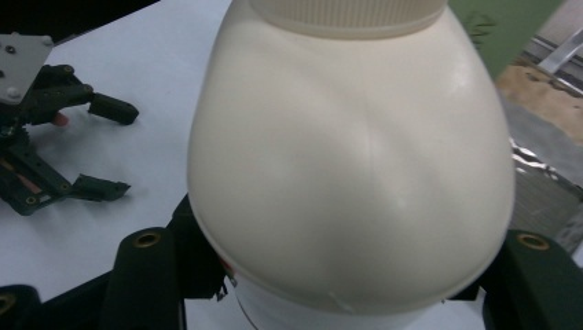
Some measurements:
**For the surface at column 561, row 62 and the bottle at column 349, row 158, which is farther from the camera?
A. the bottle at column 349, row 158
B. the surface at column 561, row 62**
B. the surface at column 561, row 62

